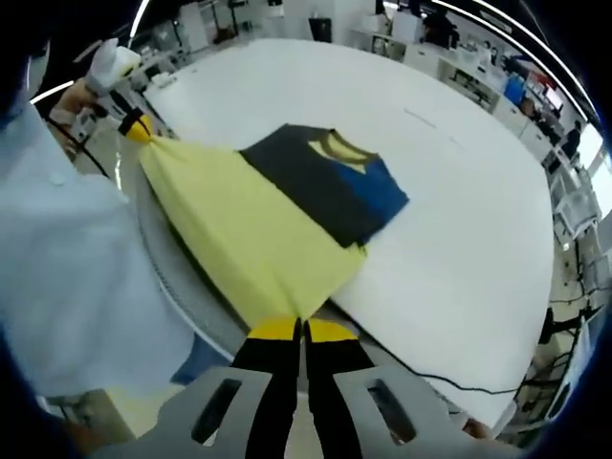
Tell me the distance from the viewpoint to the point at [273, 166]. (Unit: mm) 388 mm
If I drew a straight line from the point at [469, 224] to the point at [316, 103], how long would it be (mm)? 510 mm
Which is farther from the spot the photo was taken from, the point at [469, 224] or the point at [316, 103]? The point at [316, 103]
